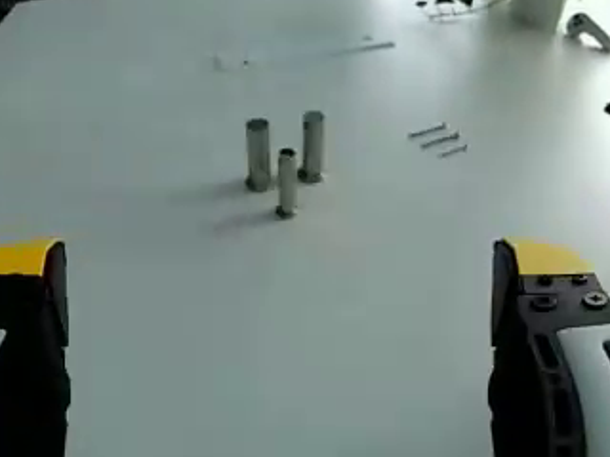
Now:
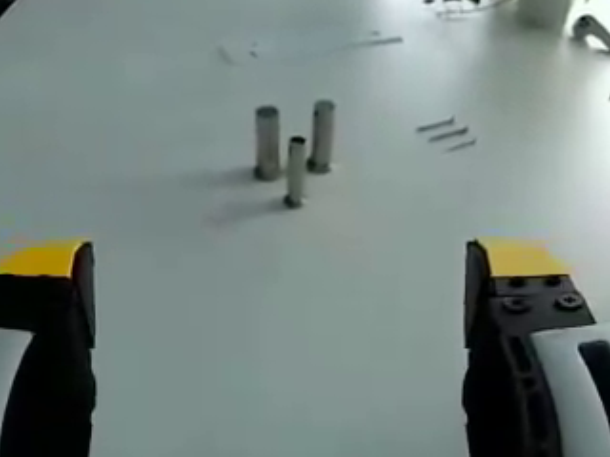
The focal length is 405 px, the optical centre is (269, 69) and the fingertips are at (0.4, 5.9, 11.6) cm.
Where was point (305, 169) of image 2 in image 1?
[296, 180]
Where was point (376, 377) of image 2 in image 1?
[370, 383]
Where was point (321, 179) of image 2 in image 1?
[313, 189]
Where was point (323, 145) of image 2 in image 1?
[313, 155]
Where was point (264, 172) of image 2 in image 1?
[255, 183]
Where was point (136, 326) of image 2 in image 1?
[128, 334]
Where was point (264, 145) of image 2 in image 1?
[255, 157]
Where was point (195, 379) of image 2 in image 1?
[186, 386]
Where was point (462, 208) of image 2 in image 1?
[457, 214]
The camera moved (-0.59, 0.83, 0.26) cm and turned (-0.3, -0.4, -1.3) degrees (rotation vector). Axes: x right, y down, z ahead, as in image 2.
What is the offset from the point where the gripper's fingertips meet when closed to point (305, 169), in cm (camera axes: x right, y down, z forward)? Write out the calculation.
Same point in image 1: (296, 180)
Lens distortion: small
With the camera's turn undone = (296, 180) rotated by (0.3, 0.4, 1.3) degrees = (296, 178)
Disparity in x = 296 - 305 = -9 px, too small to triangulate
Depth ~ 30.0 cm
Right of the camera ~ 2.7 cm
Down from the camera ~ 7.6 cm
Offset = (right, down, depth) - fingertips = (2.7, 7.6, 30.0) - (0.4, 5.9, 11.6) = (2.3, 1.7, 18.4) cm
Between the fingers? no
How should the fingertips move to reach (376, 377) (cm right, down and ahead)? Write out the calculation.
Same point in image 1: (370, 383)
Lens distortion: too large to triangulate
Depth ~ 17.6 cm
Right of the camera ~ 6.1 cm
Down from the camera ~ 17.7 cm
Offset = (right, down, depth) - fingertips = (6.1, 17.7, 17.6) - (0.4, 5.9, 11.6) = (5.7, 11.8, 6.0) cm
Between the fingers? no
